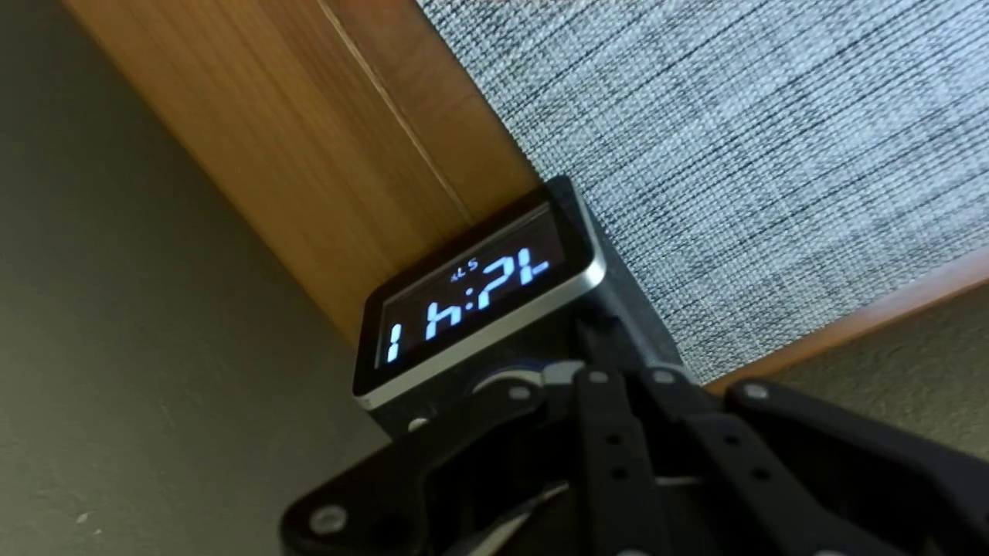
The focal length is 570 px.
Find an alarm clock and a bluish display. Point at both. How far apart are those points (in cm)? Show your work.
Alarm clock: at (472, 315), depth: about 19.2 cm
Bluish display: at (503, 265), depth: about 20.1 cm
Difference across the image: about 2.0 cm
Depth difference = 20.1 - 19.2 = 0.9 cm
Distance = sqrt(difference across the image^2 + depth difference^2) = sqrt(2.0^2 + 0.9^2) = 2.2 cm
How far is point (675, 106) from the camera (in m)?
0.206
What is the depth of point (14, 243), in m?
0.376
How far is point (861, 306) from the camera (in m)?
0.233
